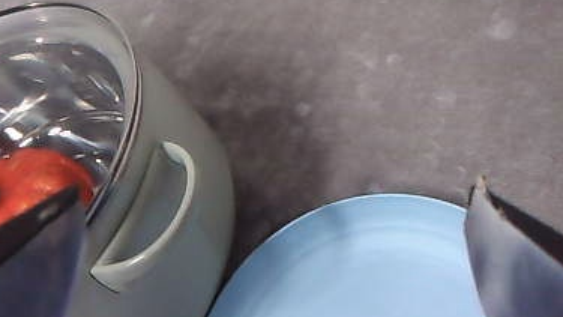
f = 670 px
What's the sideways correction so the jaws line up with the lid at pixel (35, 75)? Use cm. left: 15.9 cm
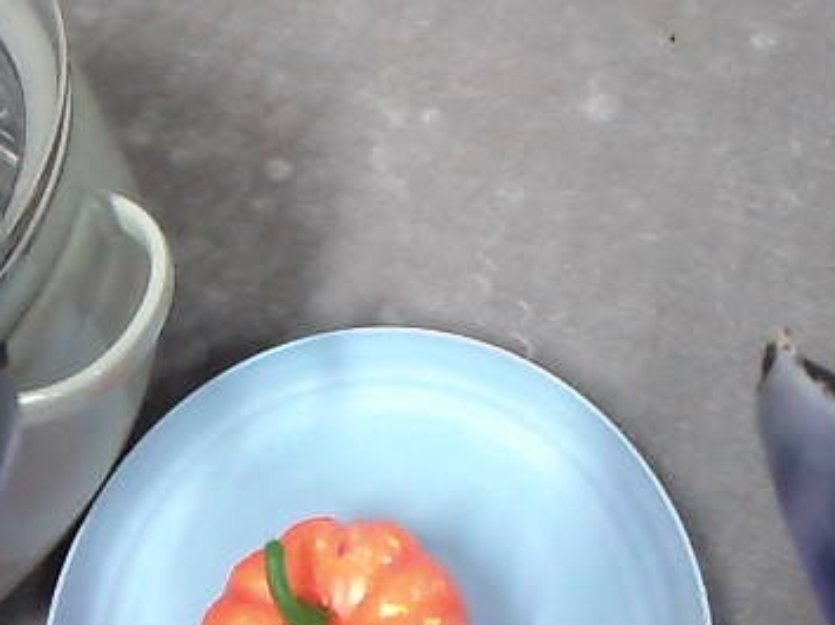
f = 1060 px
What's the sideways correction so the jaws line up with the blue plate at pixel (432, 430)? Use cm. right: 1.5 cm
